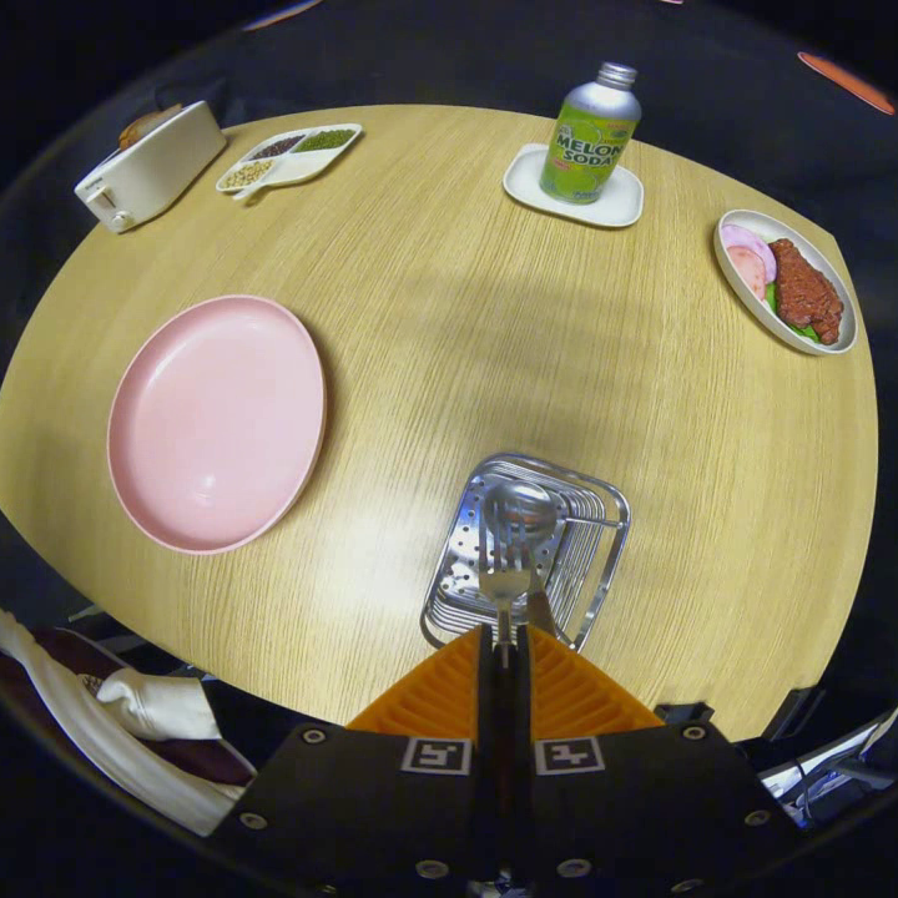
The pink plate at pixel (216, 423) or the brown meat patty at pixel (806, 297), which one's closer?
the pink plate
